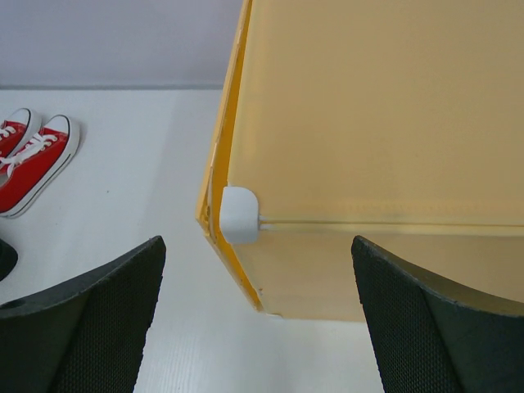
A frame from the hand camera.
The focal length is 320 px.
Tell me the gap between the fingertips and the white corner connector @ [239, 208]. The gap is 4.0 centimetres.
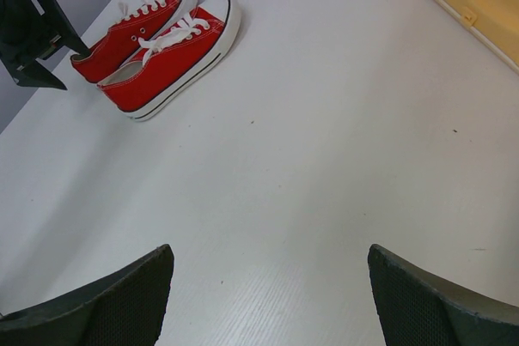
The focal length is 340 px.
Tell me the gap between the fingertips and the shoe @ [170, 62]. The gap is 43.7 centimetres.
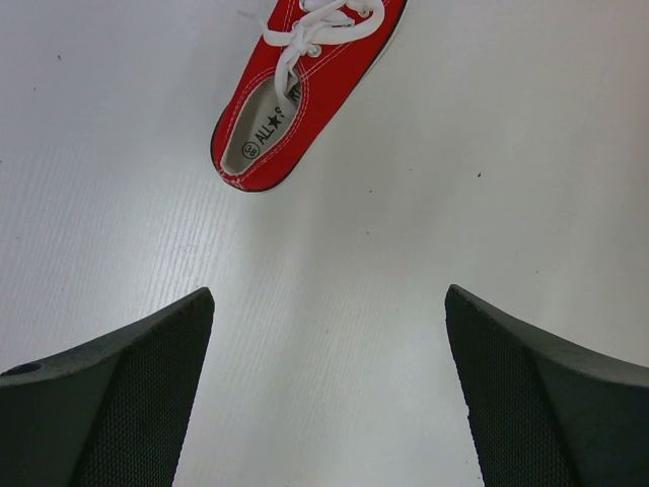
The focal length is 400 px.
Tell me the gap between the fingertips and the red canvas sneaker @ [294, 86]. The gap is 17.6 centimetres.
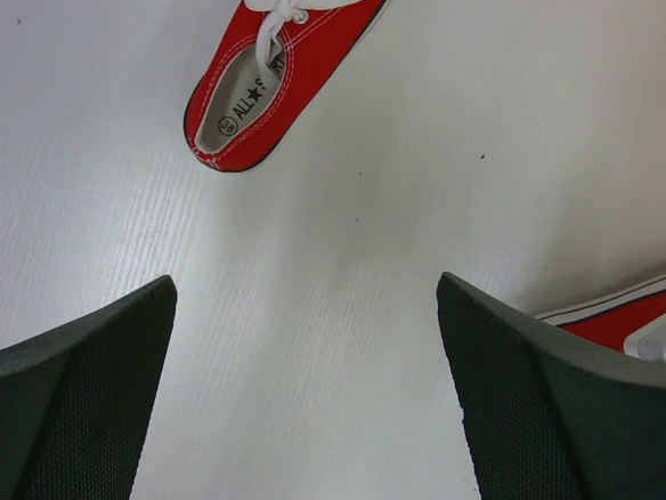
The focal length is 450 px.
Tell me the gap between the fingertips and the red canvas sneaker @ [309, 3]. The gap is 18.7 centimetres.
